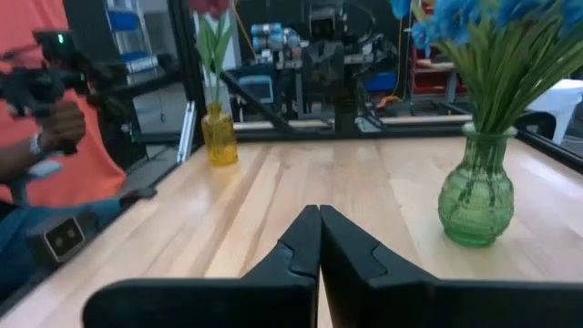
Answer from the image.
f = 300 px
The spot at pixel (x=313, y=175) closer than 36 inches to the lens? Yes.
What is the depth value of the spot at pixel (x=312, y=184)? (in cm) It's about 51.1 centimeters away.
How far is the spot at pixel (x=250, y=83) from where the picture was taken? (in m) Estimated at 2.742 meters.
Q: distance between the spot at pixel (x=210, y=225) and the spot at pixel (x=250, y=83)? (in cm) Approximately 249.3 centimeters.
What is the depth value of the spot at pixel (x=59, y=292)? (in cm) Around 31.9 centimeters.
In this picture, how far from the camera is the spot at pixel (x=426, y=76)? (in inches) Roughly 152.8 inches from the viewpoint.
